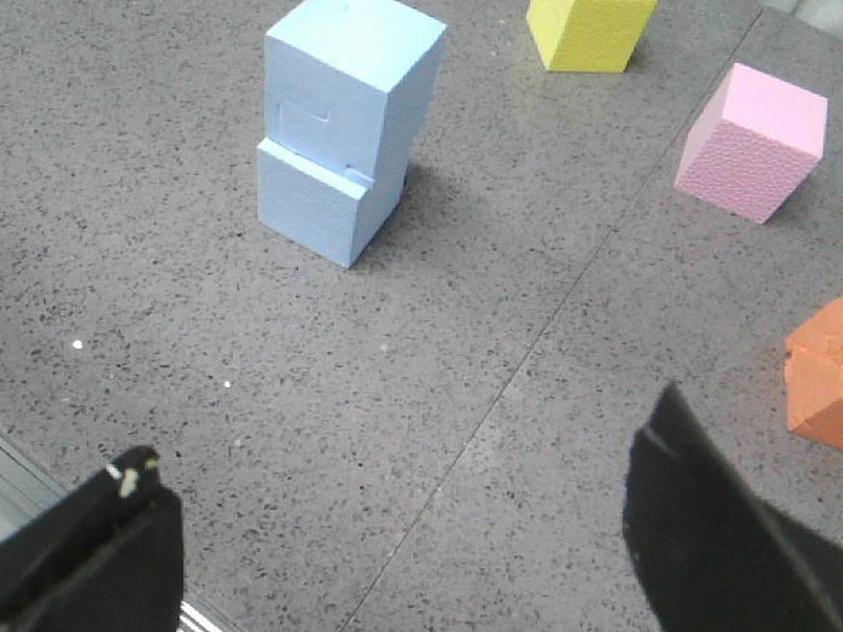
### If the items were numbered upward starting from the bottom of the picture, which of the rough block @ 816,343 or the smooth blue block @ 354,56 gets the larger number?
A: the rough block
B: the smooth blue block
B

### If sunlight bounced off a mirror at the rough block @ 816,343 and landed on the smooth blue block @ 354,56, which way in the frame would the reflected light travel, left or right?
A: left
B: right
A

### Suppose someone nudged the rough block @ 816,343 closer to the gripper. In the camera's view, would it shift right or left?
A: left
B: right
A

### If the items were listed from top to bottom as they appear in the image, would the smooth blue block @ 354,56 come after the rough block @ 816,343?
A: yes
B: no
B

